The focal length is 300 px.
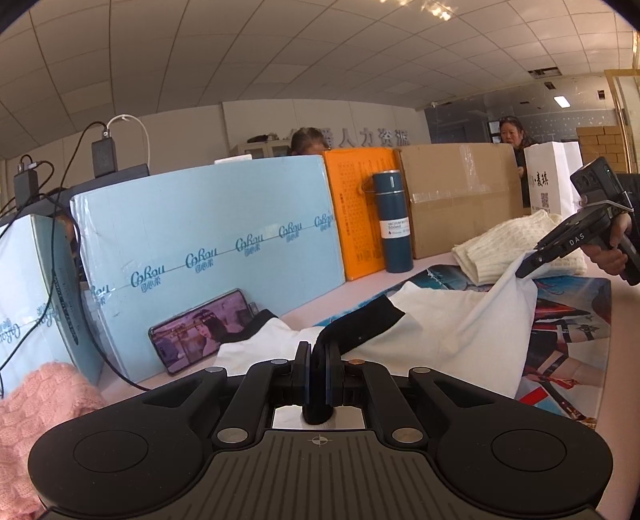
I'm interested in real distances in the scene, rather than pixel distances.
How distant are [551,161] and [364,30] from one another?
2821 millimetres

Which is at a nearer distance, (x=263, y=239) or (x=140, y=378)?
(x=140, y=378)

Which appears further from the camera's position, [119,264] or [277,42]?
[277,42]

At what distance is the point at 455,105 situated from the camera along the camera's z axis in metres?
5.063

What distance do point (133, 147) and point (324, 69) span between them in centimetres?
270.1

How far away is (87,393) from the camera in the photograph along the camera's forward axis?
192 mm

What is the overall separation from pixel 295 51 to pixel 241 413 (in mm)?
3572

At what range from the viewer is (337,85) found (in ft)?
12.651

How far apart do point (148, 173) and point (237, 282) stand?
0.739ft

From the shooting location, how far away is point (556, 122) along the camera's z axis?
12.089 ft

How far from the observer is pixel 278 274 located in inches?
20.20

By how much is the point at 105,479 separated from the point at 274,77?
4127 millimetres

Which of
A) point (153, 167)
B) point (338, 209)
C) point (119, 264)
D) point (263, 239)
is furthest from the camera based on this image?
point (153, 167)

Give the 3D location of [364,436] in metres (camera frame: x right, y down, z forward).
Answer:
(0.010, 0.036, 0.061)

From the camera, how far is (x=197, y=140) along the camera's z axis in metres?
3.561

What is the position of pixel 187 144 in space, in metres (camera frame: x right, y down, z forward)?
(-1.821, -1.790, 3.496)

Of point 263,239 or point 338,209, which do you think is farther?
point 338,209

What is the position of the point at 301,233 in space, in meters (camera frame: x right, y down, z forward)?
(-0.038, -0.077, 0.544)

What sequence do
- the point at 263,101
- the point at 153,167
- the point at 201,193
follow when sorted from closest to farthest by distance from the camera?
1. the point at 201,193
2. the point at 153,167
3. the point at 263,101

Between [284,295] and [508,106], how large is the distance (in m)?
6.449

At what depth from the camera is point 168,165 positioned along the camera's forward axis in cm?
340.4

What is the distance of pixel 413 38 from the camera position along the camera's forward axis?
8.195 feet

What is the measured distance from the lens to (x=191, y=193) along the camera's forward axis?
39.7 cm
